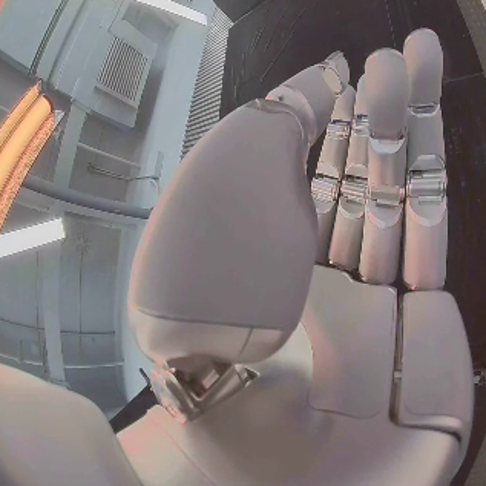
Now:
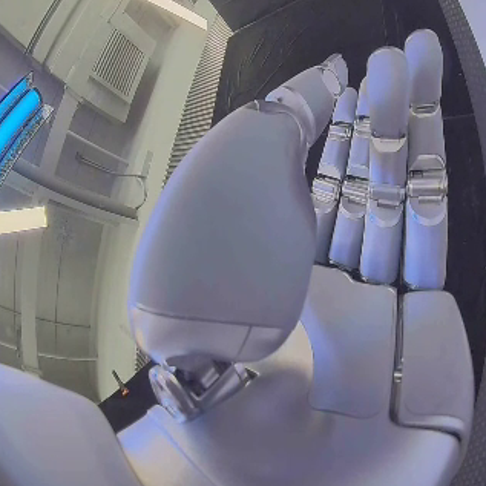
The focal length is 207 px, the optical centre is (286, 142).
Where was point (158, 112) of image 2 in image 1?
[166, 112]
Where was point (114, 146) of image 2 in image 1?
[125, 151]
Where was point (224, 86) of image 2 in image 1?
[229, 77]
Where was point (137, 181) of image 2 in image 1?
[150, 183]
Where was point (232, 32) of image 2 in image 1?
[232, 23]
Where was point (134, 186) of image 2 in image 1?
[148, 187]
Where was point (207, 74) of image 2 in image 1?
[211, 68]
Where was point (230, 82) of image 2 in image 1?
[235, 71]
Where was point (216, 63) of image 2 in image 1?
[219, 56]
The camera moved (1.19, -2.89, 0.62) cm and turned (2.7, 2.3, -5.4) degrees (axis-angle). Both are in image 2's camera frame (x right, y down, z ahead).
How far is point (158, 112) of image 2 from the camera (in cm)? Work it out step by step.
Match in image 1: (166, 112)
Lens distortion: too large to triangulate
Estimated depth ≈ 175.3 cm
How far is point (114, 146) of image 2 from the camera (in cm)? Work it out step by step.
Match in image 1: (125, 151)
Lens distortion: too large to triangulate
Estimated depth ≈ 162.1 cm
